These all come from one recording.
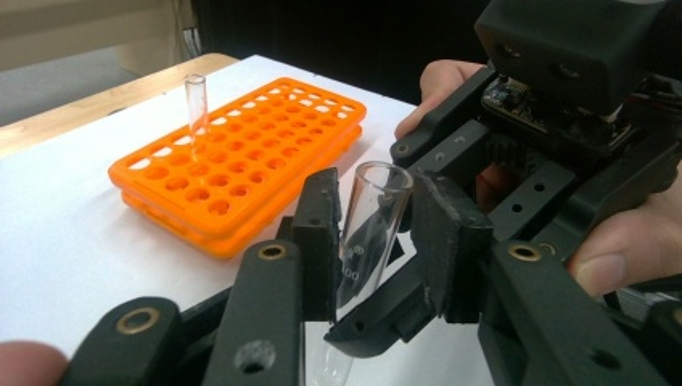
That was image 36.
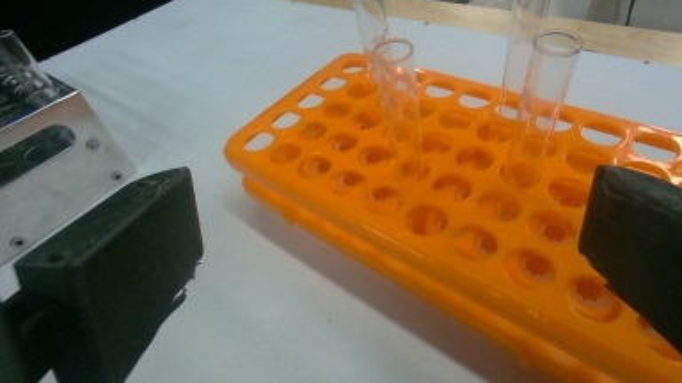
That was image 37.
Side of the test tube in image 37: right.
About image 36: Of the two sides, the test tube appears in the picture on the left.
